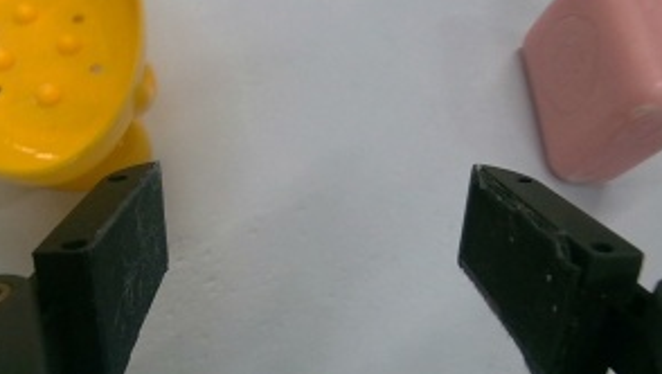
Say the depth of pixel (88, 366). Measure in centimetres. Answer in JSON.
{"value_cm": 7.3}

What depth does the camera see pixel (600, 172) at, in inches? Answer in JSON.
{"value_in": 7.7}

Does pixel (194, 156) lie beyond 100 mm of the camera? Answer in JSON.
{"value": true}

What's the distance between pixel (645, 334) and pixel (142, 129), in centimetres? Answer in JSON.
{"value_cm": 15.3}

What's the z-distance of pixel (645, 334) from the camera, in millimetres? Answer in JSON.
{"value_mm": 72}

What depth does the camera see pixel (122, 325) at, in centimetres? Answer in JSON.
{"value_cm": 8.1}

